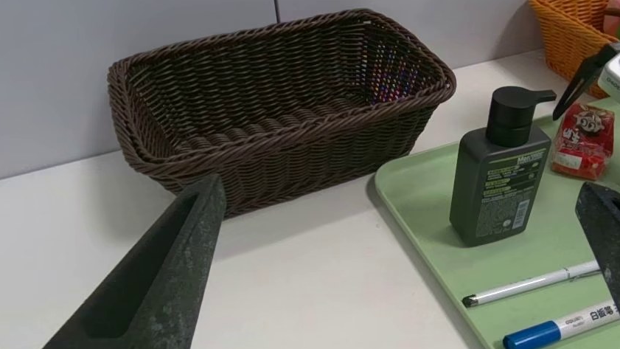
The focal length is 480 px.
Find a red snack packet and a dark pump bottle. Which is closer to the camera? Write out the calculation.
Red snack packet: pixel (581, 152), depth: about 46.6 cm
Dark pump bottle: pixel (502, 150), depth: about 34.8 cm
Compare the depths: 34.8 < 46.6
Closer: dark pump bottle
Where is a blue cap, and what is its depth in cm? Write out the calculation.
Location: (531, 339)
Opposite edges: (505, 348), (559, 329)
Span in pixels = sqrt((559 - 505)^2 + (348 - 329)^2) = 57 px
Actual span: about 4.1 cm
Depth = focal length * actual span / span in pixels = 480 * 4.1 / 57 = 34.5 cm
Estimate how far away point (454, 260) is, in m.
0.404
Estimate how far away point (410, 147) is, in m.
0.490
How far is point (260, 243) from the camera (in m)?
0.427
